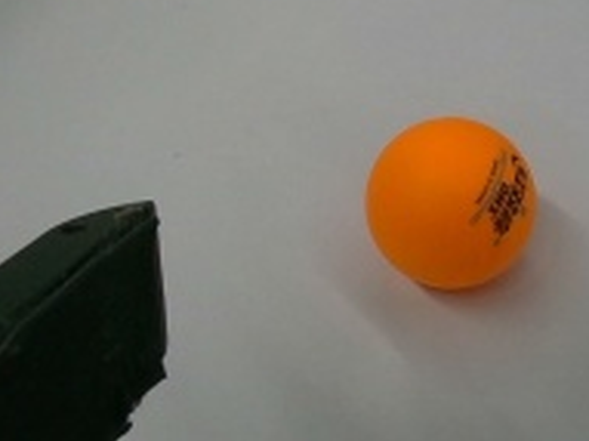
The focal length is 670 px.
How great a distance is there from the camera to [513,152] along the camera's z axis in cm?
14.2

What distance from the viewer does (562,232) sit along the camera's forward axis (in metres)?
0.16

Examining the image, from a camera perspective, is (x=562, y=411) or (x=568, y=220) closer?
(x=562, y=411)

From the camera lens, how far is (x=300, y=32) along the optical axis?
0.23 m

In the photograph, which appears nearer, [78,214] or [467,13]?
[78,214]

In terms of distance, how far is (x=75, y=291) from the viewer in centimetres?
6.6

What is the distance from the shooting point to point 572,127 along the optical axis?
7.16 inches

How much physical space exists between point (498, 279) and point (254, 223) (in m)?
0.07

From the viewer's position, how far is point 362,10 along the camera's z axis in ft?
0.76

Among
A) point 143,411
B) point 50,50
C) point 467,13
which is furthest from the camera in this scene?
point 50,50

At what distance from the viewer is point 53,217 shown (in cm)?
20.1

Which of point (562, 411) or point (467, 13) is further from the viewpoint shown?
point (467, 13)

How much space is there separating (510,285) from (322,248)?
0.161 ft

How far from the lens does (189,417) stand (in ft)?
0.52

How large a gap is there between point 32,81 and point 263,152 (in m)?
0.09

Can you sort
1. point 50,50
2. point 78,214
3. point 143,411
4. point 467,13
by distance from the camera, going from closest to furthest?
point 143,411, point 78,214, point 467,13, point 50,50

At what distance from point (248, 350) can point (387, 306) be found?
0.111 feet

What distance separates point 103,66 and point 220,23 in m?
0.04

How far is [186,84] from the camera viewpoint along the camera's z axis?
0.22 m

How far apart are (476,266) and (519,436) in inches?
1.44

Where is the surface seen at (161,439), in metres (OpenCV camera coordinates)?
(-0.027, 0.047, 0.156)

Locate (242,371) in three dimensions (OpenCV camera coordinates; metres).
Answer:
(-0.011, 0.034, 0.161)

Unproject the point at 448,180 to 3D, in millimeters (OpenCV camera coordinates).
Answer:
(32, -8, 137)
